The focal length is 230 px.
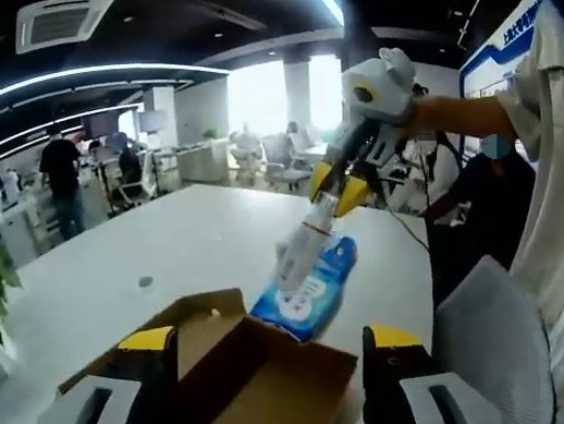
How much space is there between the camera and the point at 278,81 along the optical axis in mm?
4699

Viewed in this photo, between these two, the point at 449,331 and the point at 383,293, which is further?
the point at 383,293

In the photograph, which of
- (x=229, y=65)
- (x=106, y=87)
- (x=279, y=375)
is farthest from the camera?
(x=229, y=65)

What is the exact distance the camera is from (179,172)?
4.145m

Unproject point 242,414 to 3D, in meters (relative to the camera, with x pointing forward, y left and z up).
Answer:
(0.203, 0.047, -0.255)

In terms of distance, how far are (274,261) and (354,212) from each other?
41.0cm

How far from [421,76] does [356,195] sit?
5.165 m

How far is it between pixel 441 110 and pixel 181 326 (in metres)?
0.542

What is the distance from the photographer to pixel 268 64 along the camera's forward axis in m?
4.640

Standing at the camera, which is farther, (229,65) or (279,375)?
(229,65)

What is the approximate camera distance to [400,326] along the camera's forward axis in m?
0.332

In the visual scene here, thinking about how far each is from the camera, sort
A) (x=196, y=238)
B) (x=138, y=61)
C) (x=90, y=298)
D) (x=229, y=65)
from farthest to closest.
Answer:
(x=229, y=65) → (x=138, y=61) → (x=196, y=238) → (x=90, y=298)

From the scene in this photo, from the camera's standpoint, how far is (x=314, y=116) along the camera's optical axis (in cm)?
469.4

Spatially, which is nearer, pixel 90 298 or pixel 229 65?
pixel 90 298

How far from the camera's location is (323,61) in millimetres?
4180

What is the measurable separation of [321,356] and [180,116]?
271.23 inches

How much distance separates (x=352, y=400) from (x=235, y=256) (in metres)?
0.431

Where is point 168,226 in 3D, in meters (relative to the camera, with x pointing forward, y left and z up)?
(0.747, 0.404, -0.046)

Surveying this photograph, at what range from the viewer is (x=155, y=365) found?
6.3cm

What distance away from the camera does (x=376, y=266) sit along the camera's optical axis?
0.506 metres

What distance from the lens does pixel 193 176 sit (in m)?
4.163

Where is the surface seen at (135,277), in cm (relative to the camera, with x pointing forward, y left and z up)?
(46.9, 36.2, -15.7)

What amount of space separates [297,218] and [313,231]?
1.751 feet
